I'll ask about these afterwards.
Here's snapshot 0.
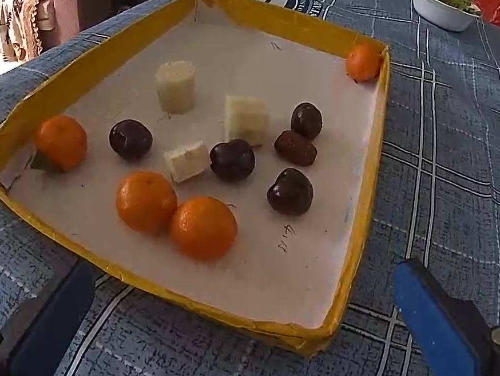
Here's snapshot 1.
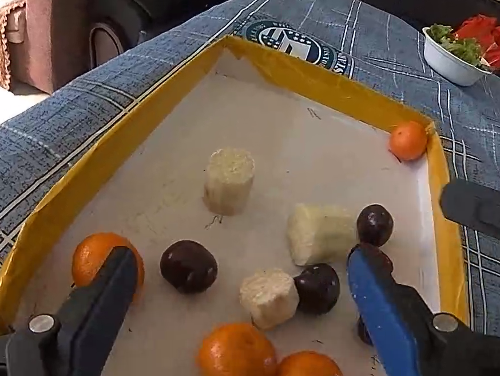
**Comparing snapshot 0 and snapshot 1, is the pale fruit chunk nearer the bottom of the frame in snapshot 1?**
yes

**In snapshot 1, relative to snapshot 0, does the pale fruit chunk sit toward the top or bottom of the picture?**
bottom

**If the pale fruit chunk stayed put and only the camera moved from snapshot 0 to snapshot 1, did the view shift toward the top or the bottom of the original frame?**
the top

